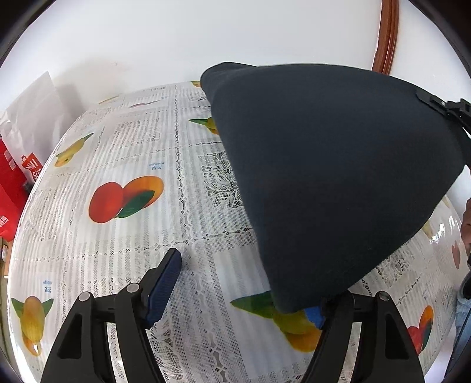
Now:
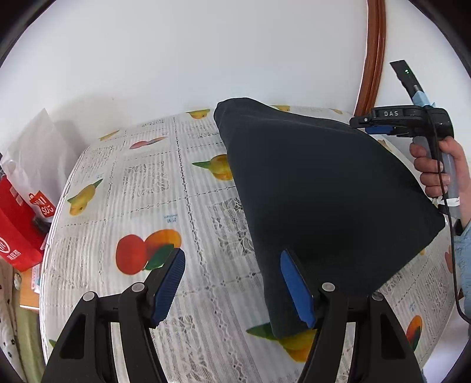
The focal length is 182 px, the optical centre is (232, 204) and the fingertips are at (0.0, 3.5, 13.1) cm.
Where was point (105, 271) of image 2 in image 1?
[75, 220]
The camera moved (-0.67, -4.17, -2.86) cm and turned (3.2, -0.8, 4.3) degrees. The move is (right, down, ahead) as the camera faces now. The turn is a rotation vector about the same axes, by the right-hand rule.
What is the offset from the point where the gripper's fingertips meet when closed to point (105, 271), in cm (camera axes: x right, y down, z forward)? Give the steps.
In image 1: (75, 220)
Lens distortion: too large to triangulate
Depth by eye ≈ 15.8 cm
Right of the camera ≈ -14.5 cm
Down from the camera ≈ 7.7 cm
Offset = (right, down, depth) - fingertips = (-14.5, 7.7, 15.8) - (0.0, 3.5, 13.1) = (-14.5, 4.2, 2.7) cm
Between the fingers? no
